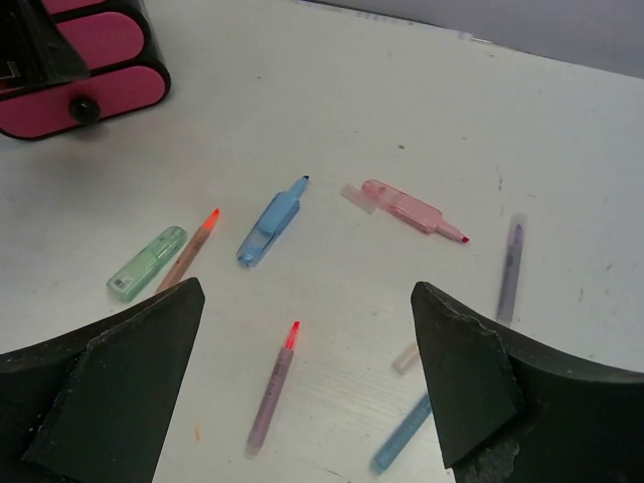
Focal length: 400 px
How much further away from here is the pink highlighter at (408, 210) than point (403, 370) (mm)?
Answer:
65 mm
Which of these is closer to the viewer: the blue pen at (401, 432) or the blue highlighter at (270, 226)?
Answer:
The blue pen
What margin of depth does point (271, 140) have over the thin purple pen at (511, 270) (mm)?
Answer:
87 mm
